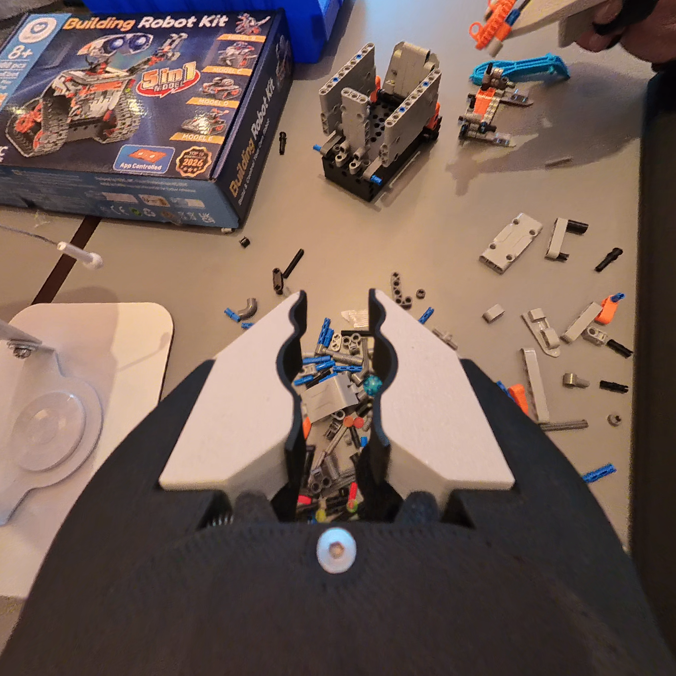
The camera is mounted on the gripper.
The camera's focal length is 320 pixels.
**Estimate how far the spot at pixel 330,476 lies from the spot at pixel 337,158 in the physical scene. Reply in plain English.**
They're about 10.5 in apart.

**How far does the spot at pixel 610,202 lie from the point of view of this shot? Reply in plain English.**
About 10.9 in from the camera.

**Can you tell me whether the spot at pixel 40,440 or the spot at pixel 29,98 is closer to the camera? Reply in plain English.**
The spot at pixel 40,440, it seems.

